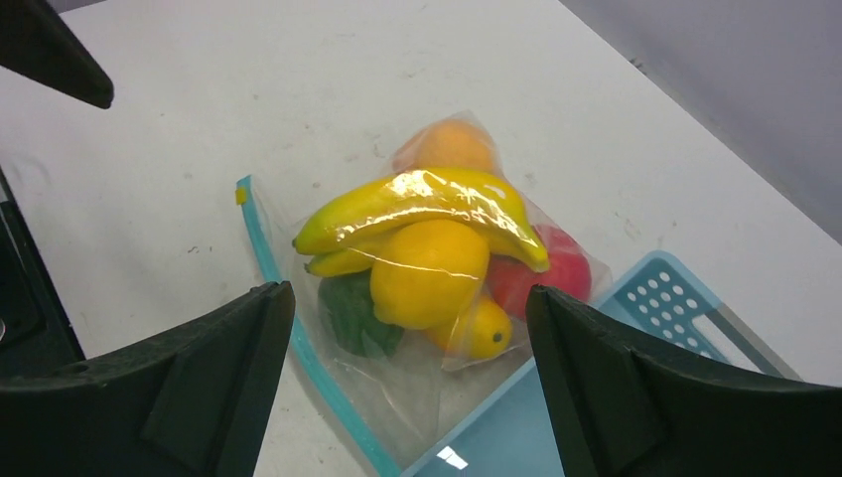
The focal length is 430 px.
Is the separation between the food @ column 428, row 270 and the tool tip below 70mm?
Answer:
No
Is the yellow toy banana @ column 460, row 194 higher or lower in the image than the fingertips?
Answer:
Higher
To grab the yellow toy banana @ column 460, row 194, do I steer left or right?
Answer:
Right
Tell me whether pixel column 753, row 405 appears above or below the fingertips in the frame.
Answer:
Below
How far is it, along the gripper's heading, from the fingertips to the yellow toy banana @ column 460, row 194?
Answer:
12.7cm
